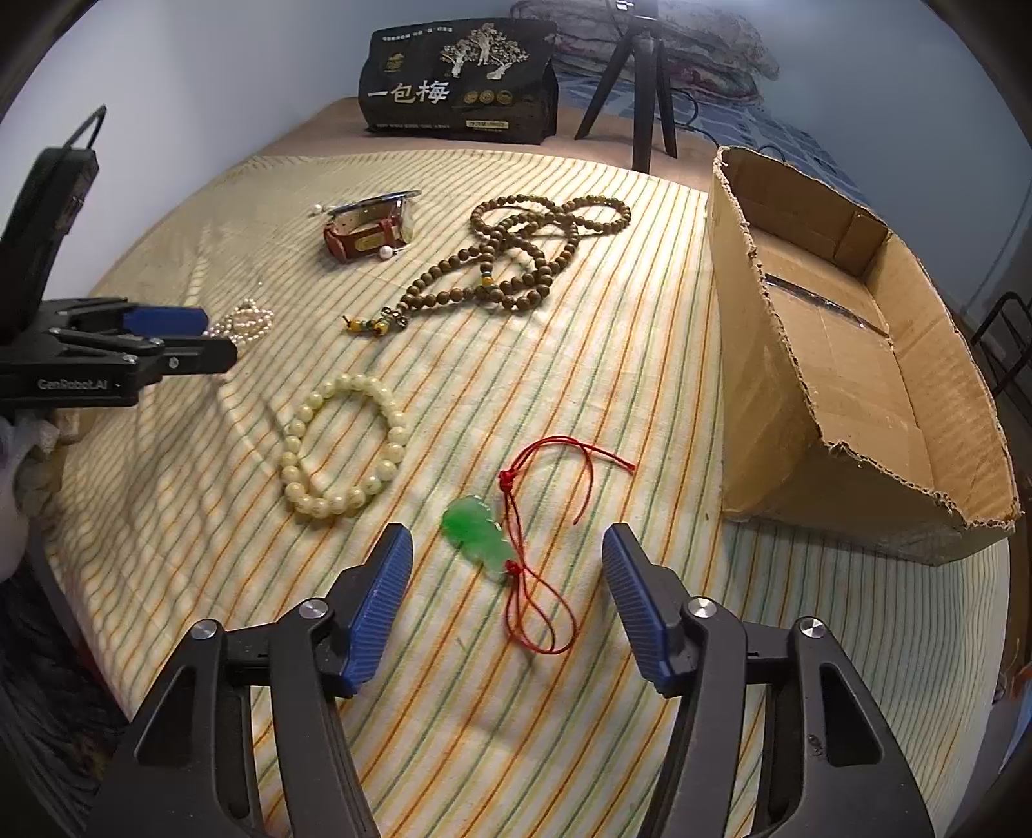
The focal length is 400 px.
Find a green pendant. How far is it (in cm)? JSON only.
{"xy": [477, 538], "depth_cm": 12.9}
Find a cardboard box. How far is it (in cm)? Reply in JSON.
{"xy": [838, 360], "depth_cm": 16.6}
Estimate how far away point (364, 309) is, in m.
0.19
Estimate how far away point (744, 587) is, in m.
0.12
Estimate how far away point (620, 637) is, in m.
0.11
